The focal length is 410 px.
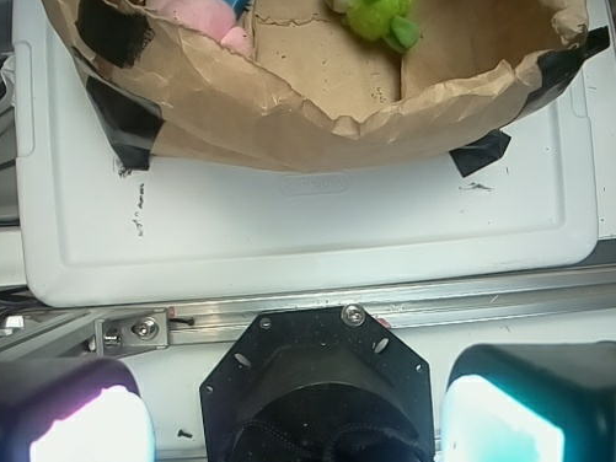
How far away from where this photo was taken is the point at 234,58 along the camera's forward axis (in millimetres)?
158

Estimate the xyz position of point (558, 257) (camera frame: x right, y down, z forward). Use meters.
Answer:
(0.190, 0.020, 0.308)

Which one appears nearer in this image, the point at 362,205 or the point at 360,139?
the point at 360,139

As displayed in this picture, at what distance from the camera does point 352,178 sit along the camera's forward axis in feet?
1.00

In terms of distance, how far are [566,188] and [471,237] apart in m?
0.09

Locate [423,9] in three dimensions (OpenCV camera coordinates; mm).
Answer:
(83, -158, 290)

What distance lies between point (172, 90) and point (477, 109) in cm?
13.4

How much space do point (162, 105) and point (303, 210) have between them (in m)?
0.14

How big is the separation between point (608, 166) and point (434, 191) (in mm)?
142

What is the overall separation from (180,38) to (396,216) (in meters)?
0.20

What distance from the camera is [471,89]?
6.66 inches

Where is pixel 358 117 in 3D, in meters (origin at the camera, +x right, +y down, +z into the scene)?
(0.036, -0.081, 0.292)

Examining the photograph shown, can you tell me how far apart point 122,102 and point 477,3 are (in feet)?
0.82

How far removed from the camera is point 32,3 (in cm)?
29.6

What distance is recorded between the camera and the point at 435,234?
30.6cm

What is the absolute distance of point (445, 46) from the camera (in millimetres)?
293

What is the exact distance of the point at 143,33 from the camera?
15.7cm

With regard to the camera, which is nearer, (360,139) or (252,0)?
(360,139)

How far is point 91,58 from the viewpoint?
0.566 feet

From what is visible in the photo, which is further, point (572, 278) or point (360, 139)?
point (572, 278)

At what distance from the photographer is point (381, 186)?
30.6 centimetres
